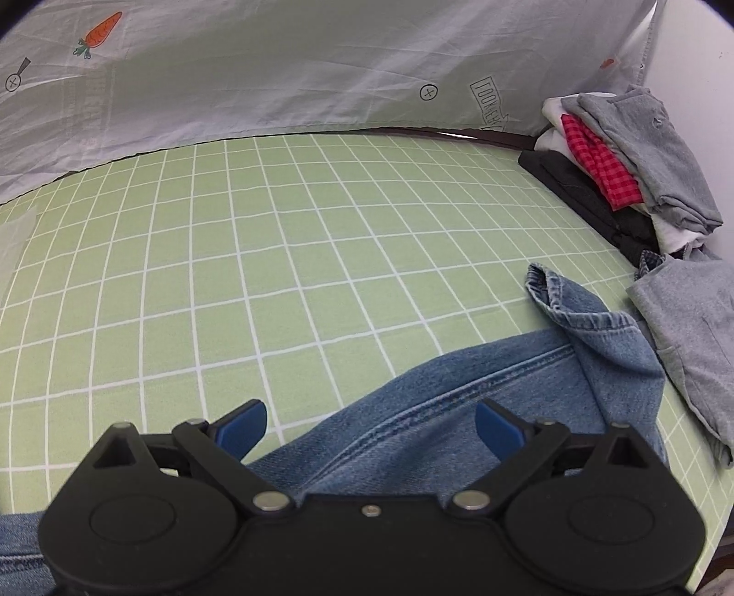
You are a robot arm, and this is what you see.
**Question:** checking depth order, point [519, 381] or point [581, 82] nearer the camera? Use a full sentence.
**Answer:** Of point [519, 381] and point [581, 82], the camera is closer to point [519, 381].

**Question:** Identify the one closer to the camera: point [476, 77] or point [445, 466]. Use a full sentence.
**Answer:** Of the two, point [476, 77] and point [445, 466], the one nearest the camera is point [445, 466].

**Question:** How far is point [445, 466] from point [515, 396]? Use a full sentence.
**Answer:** The actual distance between point [445, 466] and point [515, 396] is close to 2.8 inches.

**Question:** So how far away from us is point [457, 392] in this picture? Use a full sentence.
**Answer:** From the lens, point [457, 392] is about 7.4 inches away.

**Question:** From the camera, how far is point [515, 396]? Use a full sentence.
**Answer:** The distance between the lens and point [515, 396] is 8.1 inches.

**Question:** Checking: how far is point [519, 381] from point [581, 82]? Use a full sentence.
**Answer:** The direct distance between point [519, 381] and point [581, 82] works out to 23.3 inches.

